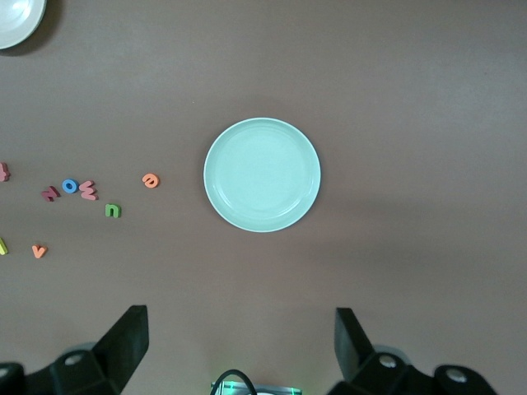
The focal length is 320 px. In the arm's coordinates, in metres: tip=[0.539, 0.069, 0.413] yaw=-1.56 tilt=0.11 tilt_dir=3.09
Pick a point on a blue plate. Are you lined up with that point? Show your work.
Blue plate: at (262, 164)
Where the gripper would land: (258, 179)
Gap right in the picture ≈ 0.006 m
Gap up in the picture ≈ 0.027 m
Picture right, in the arm's axes = (cos(yaw), sin(yaw)) = (cos(-1.56), sin(-1.56)) = (0.011, -1.000)
Picture up, in the arm's axes = (-sin(yaw), cos(yaw)) = (1.000, 0.011)
Move = gap right × picture right + gap up × picture up = 0.006 × (0.011, -1.000) + 0.027 × (1.000, 0.011) = (0.027, -0.006) m
Goal = tip + move = (0.539, 0.069) + (0.027, -0.006) = (0.566, 0.063) m
Distance to move = √(0.027² + (-0.006)²) = 0.028 m
Lined up (within 0.02 m)? 0.028 ≥ 0.02, so no
